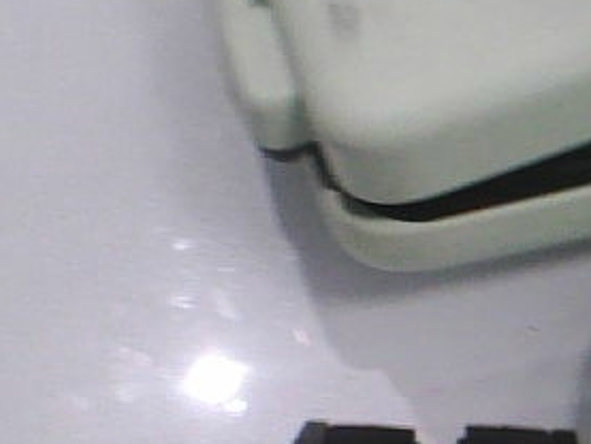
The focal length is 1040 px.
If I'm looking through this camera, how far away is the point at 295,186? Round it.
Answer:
0.45 metres from the camera.
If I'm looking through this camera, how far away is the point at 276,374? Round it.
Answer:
0.40 metres from the camera.
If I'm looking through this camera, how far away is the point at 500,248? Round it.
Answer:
0.37 metres from the camera.
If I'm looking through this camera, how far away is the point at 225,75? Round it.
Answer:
0.50 metres from the camera.
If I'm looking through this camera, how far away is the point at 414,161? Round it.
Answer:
0.33 metres from the camera.
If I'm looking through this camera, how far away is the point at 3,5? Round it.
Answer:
0.54 metres from the camera.
